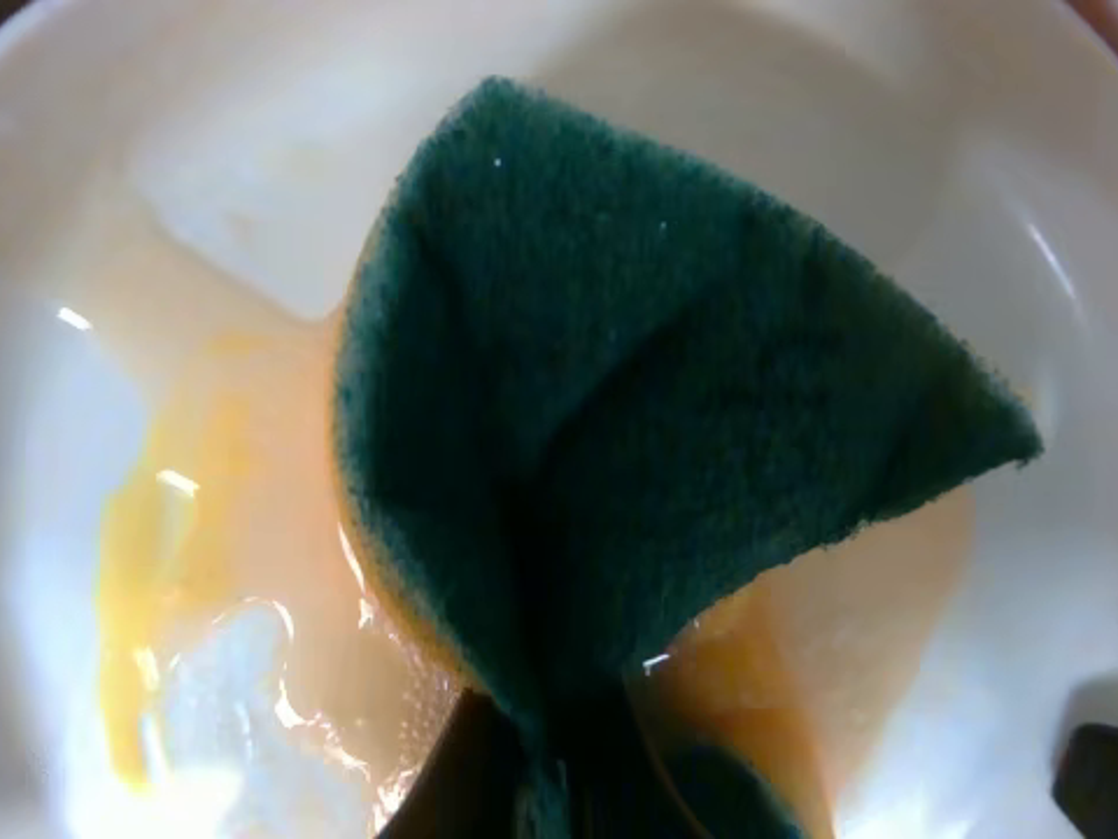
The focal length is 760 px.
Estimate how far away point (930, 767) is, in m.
0.12
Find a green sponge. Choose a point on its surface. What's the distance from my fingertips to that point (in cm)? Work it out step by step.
Where the fingertips would meet: pixel (539, 689), depth ~ 9.5 cm
Green sponge: pixel (653, 395), depth ~ 9.9 cm
Ahead = object depth - fingertip depth = 9.9 - 9.5 = 0.4 cm
Right of the fingertips ~ 1.5 cm
Down from the fingertips ~ -3.7 cm
Distance = sqrt(ahead**2 + right**2 + down**2) = sqrt(0.4**2 + 1.5**2 + (-3.7)**2) = 4.0 cm
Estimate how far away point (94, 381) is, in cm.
8.5
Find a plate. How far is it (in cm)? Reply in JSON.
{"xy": [944, 120], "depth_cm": 10.1}
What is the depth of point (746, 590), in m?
0.11
